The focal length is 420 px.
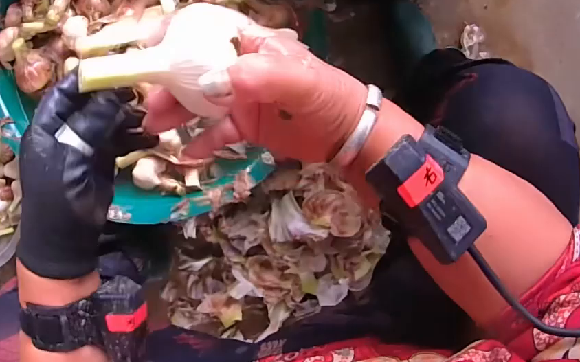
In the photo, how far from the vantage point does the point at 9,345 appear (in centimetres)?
28.7

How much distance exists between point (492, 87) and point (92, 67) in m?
0.281

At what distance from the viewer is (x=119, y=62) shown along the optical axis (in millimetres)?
208

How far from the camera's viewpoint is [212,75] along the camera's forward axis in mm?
201

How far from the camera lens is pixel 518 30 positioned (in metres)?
0.674

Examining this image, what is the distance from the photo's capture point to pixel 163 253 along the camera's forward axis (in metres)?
0.701

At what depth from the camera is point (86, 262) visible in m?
0.274

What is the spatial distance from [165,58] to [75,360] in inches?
8.82

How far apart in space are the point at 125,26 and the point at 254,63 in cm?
11.4

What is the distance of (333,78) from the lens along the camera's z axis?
0.231m

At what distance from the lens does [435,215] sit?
0.677ft

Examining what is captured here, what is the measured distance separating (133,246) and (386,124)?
471mm

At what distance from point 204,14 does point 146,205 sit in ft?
1.313

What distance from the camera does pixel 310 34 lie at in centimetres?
53.0

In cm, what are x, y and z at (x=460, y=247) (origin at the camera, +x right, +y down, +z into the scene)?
(9.1, 3.8, 21.1)

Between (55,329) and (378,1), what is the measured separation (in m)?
0.621

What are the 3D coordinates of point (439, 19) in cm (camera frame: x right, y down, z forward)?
(27.2, -27.0, 67.3)

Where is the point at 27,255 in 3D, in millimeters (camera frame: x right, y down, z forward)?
(-174, 59, 245)
